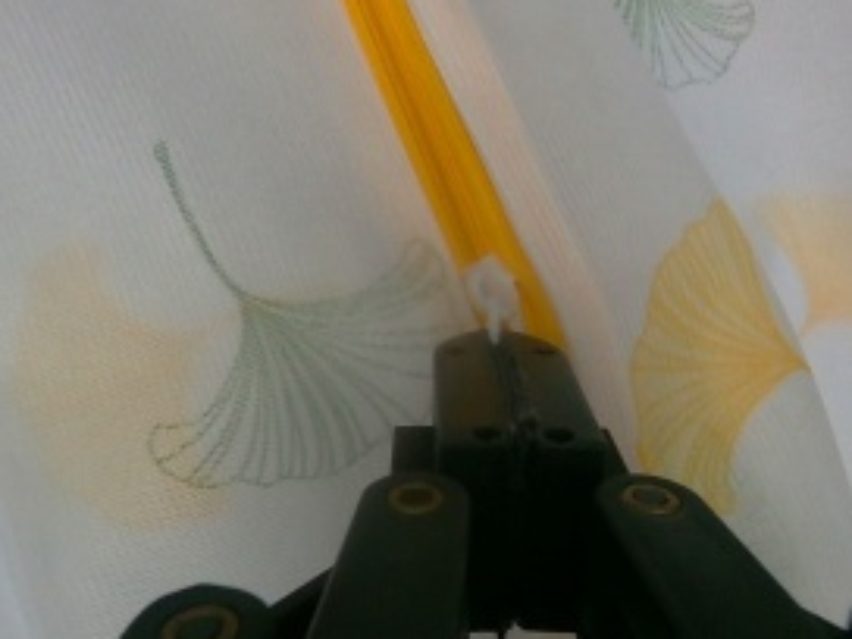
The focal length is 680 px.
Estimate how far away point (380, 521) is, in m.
0.070
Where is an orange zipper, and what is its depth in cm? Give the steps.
Location: (436, 126)
Endpoints: (419, 180), (478, 152)
Apparent size = √((478 − 419)² + (180 − 152)²) = 65 px
Physical size ≈ 1.3 cm
Depth = focal length × physical size ÷ apparent size = 680 × 1.3 ÷ 65 = 13.6 cm
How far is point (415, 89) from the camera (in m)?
0.140
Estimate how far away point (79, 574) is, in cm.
12.3
